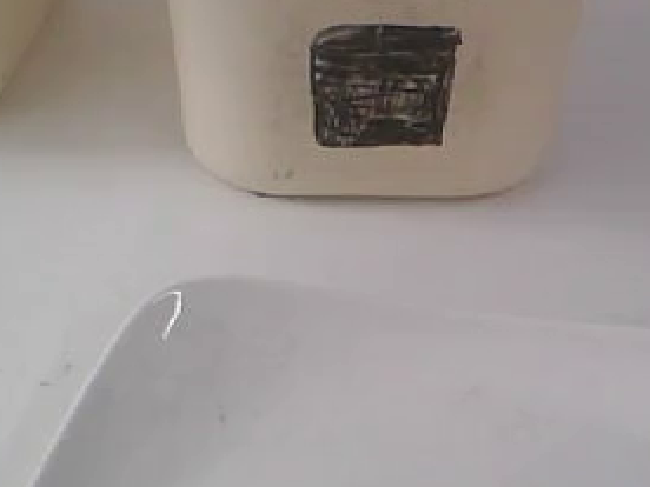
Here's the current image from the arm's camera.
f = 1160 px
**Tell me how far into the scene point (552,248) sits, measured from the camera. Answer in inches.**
18.3

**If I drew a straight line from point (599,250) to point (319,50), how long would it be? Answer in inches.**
5.4

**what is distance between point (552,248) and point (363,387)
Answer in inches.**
4.7

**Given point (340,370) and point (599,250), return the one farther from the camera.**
point (599,250)

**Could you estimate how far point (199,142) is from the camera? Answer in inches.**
19.8

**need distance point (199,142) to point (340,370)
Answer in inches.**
5.9

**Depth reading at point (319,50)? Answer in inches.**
17.5

